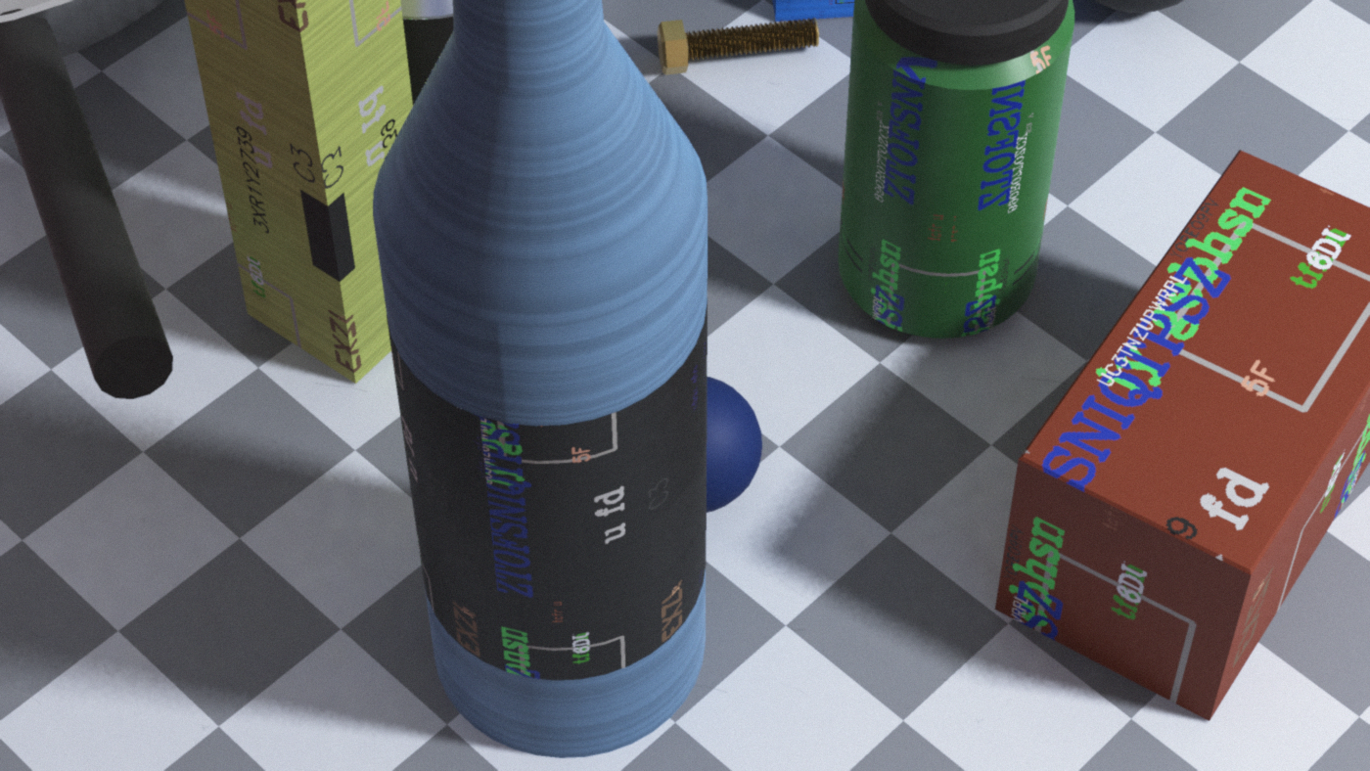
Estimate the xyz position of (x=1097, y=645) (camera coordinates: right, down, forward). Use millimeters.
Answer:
(114, 72, 761)

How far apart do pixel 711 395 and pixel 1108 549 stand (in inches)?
4.81

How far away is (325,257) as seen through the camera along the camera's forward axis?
30.94 inches

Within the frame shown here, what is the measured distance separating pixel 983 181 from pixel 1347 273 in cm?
10.3

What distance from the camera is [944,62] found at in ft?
2.438

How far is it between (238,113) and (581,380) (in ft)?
0.622

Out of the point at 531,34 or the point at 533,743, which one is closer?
the point at 531,34

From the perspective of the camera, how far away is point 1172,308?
0.751m

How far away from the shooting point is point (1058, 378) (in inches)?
32.65

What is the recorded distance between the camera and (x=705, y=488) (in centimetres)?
70.8

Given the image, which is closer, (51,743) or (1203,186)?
(51,743)

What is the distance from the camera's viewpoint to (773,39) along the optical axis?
0.904 meters

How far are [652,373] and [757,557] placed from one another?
16.9cm

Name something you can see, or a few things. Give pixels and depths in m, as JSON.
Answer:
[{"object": "bolt", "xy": [730, 41], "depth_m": 0.902}]

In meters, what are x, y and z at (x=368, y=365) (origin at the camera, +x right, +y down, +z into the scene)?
(-0.095, -0.006, 0.828)

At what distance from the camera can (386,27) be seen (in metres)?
0.743

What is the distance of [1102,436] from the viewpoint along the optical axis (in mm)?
725
